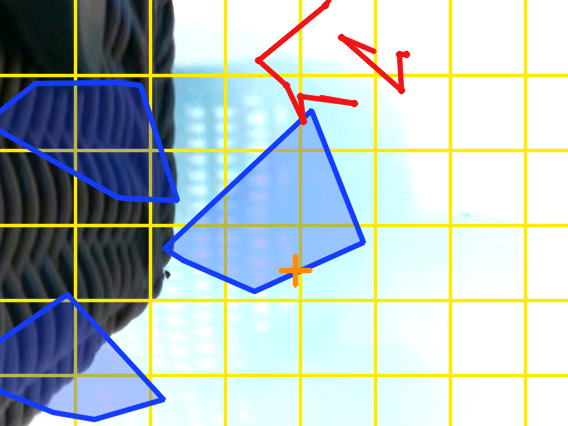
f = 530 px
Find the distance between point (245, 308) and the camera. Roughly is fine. Point (245, 308) sits about 23 cm away.
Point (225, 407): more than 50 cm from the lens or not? Nope
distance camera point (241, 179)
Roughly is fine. About 23 cm from the camera.
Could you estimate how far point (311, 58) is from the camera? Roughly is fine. Estimated at 22 cm.
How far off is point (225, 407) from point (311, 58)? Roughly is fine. 15 cm
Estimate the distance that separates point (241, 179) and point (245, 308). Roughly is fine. Roughly 6 cm.
